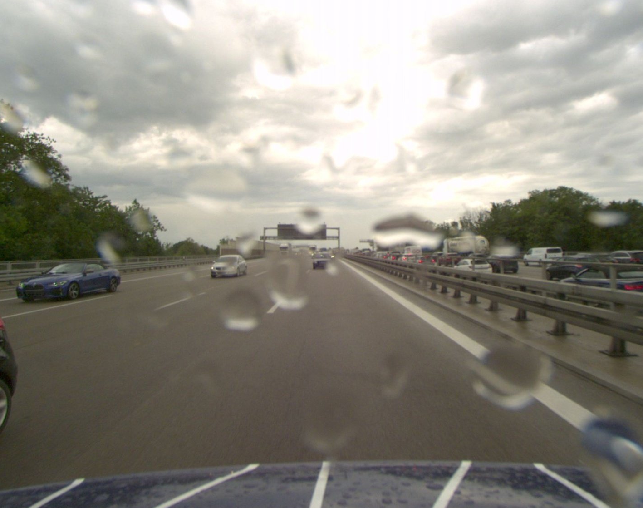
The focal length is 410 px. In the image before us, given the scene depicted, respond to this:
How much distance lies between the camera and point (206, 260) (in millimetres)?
60695

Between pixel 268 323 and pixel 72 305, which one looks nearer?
pixel 268 323

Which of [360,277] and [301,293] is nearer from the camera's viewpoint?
[301,293]

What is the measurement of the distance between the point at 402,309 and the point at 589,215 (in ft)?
220

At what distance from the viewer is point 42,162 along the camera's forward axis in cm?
3554

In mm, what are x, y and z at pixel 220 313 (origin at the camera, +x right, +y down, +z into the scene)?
(-2832, 1677, 11677)

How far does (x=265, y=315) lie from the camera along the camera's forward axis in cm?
1098

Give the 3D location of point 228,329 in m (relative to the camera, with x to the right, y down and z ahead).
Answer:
(-2.03, 1.66, 9.05)

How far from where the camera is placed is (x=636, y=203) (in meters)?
60.2

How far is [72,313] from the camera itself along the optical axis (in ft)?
41.3

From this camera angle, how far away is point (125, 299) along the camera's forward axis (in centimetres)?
1564

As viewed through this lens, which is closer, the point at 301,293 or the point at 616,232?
the point at 301,293

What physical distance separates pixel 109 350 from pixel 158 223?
4642 centimetres

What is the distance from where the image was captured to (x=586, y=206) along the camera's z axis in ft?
232

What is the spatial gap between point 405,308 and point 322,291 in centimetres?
590

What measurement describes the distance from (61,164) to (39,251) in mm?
11519

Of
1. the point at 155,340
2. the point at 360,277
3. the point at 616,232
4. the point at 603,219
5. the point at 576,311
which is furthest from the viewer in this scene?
the point at 616,232

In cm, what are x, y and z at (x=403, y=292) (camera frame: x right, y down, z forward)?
(306, 144, 1534)

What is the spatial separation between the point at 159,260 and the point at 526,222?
217ft

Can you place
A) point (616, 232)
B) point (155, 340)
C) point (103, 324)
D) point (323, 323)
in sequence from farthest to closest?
point (616, 232)
point (103, 324)
point (323, 323)
point (155, 340)

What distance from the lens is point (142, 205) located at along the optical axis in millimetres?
48609

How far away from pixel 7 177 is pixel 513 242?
73519 millimetres

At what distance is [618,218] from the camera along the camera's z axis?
222ft
